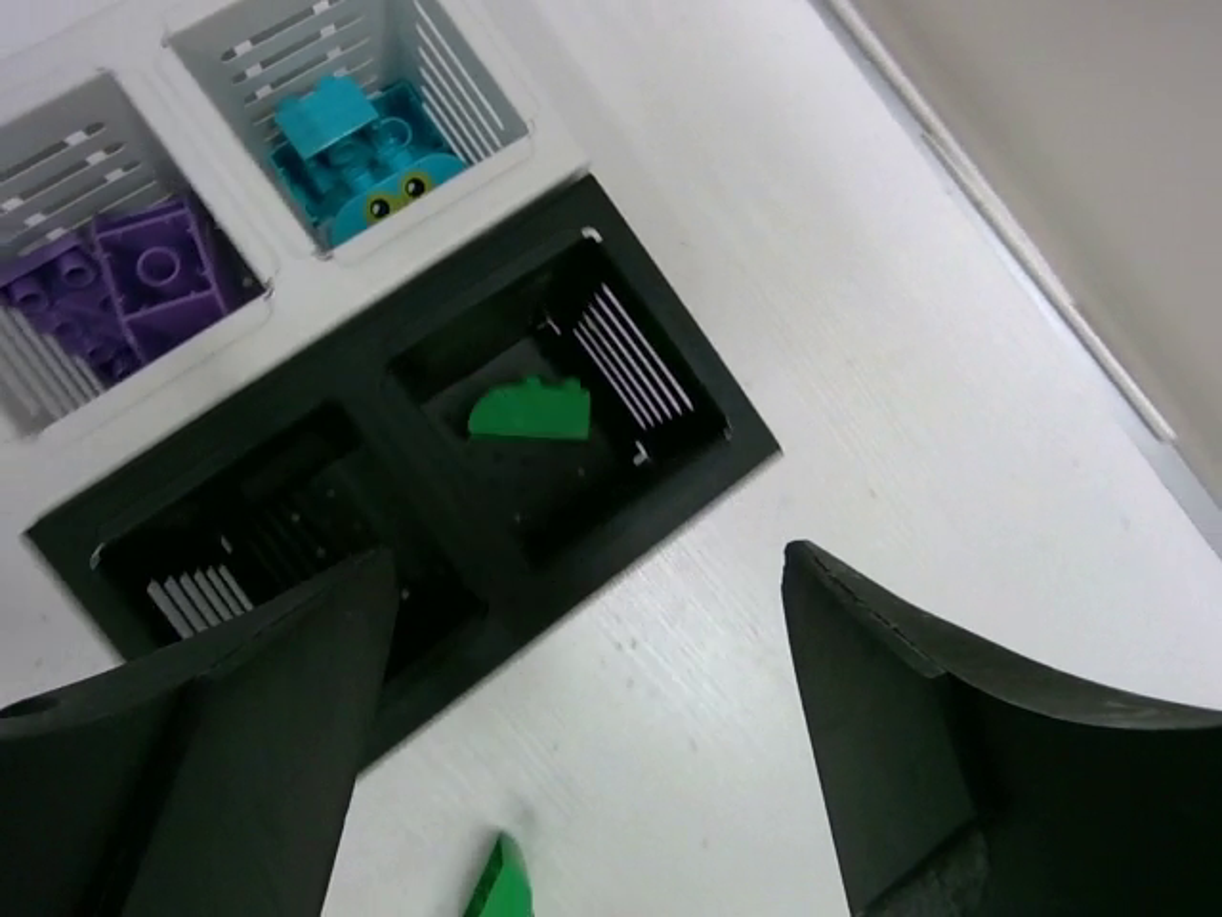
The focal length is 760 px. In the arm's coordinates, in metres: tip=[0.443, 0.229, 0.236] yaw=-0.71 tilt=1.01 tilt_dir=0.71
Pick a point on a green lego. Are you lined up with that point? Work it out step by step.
Green lego: pixel (527, 409)
Spot straight below the gripper: (540, 558)
Error right in the image ≈ 0.007 m
Error up in the image ≈ 0.063 m
Image right, in the arm's axes = (cos(yaw), sin(yaw)) = (cos(-0.71), sin(-0.71)) = (0.758, -0.652)
Image up, in the arm's axes = (-sin(yaw), cos(yaw)) = (0.652, 0.758)
Move = error right × image right + error up × image up = 0.007 × (0.758, -0.652) + 0.063 × (0.652, 0.758) = (0.046, 0.043) m
New position = tip + move = (0.443, 0.229) + (0.046, 0.043) = (0.489, 0.272) m
Length of the move = √(0.046² + 0.043²) = 0.063 m
Lined up (within 0.02 m)? 0.063 ≥ 0.02, so no
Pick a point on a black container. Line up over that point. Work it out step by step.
Black container: pixel (287, 497)
Spot straight below the gripper: (540, 558)
Error right in the image ≈ -0.091 m
Error up in the image ≈ 0.026 m
Image right, in the arm's axes = (cos(yaw), sin(yaw)) = (cos(-0.71), sin(-0.71)) = (0.758, -0.652)
Image up, in the arm's axes = (-sin(yaw), cos(yaw)) = (0.652, 0.758)
Move = error right × image right + error up × image up = -0.091 × (0.758, -0.652) + 0.026 × (0.652, 0.758) = (-0.052, 0.079) m
New position = tip + move = (0.443, 0.229) + (-0.052, 0.079) = (0.391, 0.308) m
Length of the move = √((-0.052)² + 0.079²) = 0.095 m
Lined up to begin with (within 0.02 m)? 0.095 ≥ 0.02, so no
